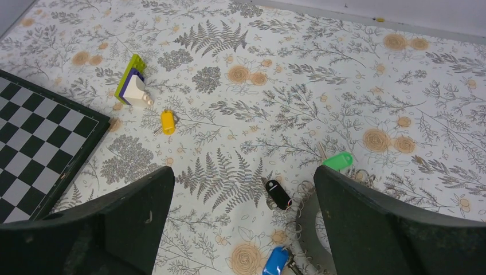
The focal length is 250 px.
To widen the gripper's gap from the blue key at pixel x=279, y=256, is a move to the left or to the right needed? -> left
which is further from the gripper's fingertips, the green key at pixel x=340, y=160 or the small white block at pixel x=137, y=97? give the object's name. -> the small white block
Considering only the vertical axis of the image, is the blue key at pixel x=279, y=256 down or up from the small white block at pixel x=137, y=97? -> down
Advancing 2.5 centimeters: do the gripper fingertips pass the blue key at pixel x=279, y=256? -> yep
